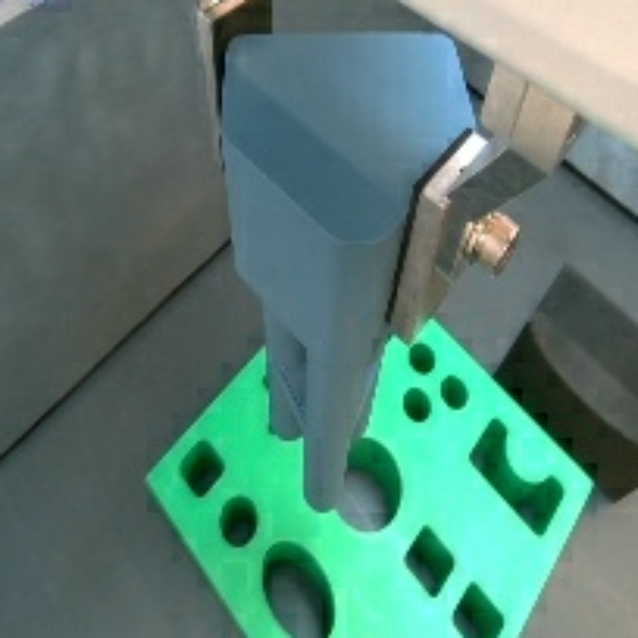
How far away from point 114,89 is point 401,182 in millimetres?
359

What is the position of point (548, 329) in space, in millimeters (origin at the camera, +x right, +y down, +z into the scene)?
(219, 8, 480)

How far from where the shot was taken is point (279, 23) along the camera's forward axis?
0.485 m

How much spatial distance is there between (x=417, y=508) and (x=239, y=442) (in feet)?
0.437

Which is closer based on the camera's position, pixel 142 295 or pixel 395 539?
pixel 395 539

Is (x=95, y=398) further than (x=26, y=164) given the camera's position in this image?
Yes

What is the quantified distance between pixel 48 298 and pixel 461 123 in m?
0.368

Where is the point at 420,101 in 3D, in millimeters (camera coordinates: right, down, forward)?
(28, -46, 138)

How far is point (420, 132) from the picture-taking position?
13.4 cm

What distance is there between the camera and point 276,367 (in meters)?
0.220

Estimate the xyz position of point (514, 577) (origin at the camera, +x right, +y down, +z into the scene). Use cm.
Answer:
(13.2, 13.1, 34.0)

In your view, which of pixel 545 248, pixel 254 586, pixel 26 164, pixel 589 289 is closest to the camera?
pixel 254 586

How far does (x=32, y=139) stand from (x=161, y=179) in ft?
0.354

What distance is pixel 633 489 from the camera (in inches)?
15.67

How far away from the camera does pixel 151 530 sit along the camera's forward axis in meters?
0.378

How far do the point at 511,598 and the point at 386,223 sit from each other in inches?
11.19

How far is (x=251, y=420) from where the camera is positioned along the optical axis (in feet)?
1.209

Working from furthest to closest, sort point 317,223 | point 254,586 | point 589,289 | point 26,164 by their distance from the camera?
point 589,289 → point 26,164 → point 254,586 → point 317,223

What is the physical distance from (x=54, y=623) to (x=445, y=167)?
0.371 metres

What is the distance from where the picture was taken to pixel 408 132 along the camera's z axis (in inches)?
5.27

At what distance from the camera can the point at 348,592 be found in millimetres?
326

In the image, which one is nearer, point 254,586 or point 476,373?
point 254,586

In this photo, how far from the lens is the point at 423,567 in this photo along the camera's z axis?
383 millimetres
